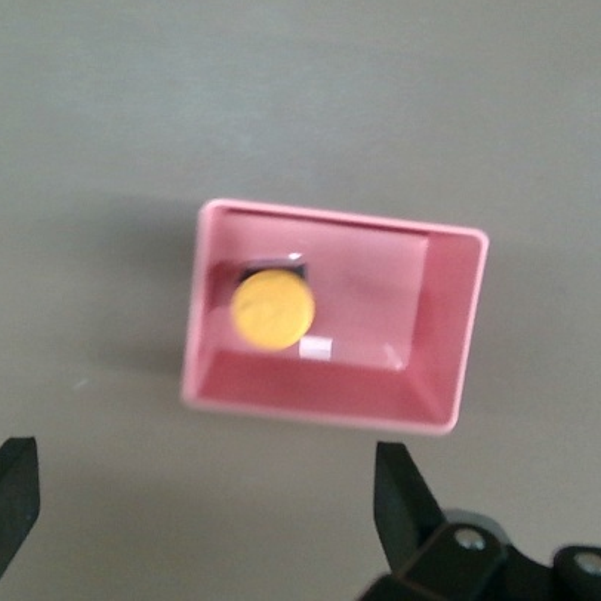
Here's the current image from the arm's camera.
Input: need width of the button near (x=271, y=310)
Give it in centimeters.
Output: approximately 4.0 cm
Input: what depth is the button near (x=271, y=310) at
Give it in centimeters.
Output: approximately 27.4 cm
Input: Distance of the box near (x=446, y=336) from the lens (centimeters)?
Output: approximately 31.6 cm
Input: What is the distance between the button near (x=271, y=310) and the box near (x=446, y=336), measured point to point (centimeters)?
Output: approximately 10.9 cm
